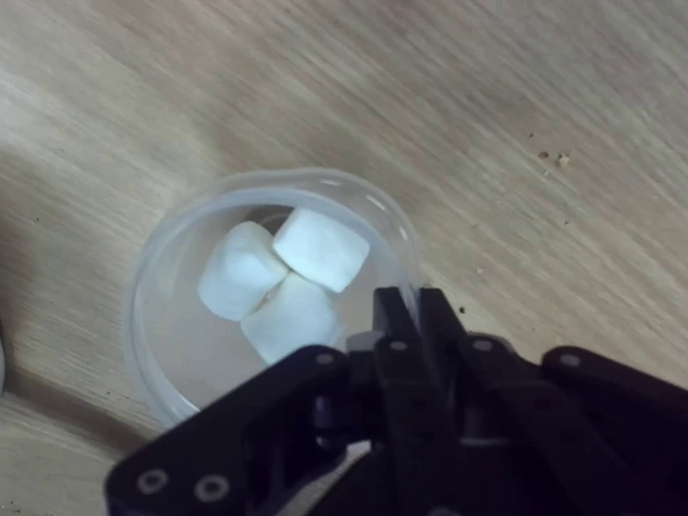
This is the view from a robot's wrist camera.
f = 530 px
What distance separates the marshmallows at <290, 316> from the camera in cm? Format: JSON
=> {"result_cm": 17.7}
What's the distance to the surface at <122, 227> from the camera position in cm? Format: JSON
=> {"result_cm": 21.3}
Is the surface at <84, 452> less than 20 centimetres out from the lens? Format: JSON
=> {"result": false}
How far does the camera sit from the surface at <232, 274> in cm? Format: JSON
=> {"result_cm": 17.4}
